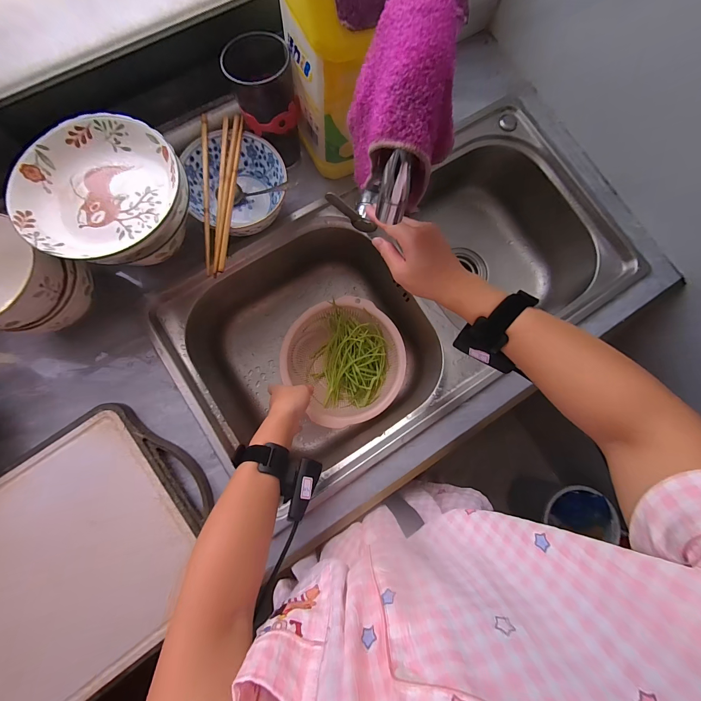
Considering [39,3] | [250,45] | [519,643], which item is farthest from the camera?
[250,45]

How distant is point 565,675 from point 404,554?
0.128 meters

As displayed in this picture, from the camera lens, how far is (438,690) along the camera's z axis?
0.502ft

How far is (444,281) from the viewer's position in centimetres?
32.4

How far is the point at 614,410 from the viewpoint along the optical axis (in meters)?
0.248

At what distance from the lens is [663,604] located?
169 millimetres

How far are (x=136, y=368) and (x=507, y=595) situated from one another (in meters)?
0.510

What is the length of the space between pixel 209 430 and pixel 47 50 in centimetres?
46.9

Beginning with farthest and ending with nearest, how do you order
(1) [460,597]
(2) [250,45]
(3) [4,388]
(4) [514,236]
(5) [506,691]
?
(4) [514,236]
(3) [4,388]
(2) [250,45]
(1) [460,597]
(5) [506,691]

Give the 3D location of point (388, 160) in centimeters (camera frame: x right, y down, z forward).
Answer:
(2.6, -13.1, 21.3)

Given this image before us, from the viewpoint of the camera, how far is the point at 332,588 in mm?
260

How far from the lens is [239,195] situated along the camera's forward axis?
479mm

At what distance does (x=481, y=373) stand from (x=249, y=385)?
1.395 feet

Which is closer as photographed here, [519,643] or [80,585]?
[519,643]

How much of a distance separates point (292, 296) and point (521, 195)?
513mm

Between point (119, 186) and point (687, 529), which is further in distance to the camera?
point (119, 186)

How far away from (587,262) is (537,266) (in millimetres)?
102

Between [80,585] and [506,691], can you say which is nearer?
[506,691]

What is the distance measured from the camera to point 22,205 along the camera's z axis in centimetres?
34.1

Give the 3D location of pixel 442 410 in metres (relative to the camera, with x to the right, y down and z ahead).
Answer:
(0.139, 0.090, 0.468)

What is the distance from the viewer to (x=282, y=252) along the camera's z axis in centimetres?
64.2

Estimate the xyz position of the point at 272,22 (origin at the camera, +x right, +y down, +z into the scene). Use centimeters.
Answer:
(-10.1, -42.4, 39.9)

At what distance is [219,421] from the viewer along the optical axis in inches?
18.13
